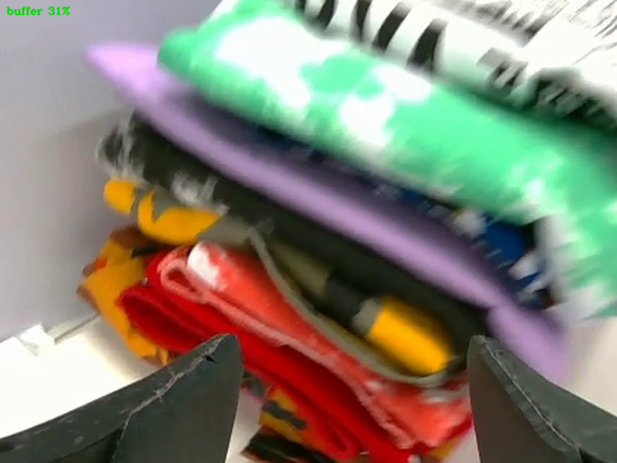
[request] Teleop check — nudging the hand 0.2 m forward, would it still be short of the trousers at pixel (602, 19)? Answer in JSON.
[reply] {"value": true}
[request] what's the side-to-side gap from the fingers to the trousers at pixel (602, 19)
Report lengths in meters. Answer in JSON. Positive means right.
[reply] {"right_m": 0.153}
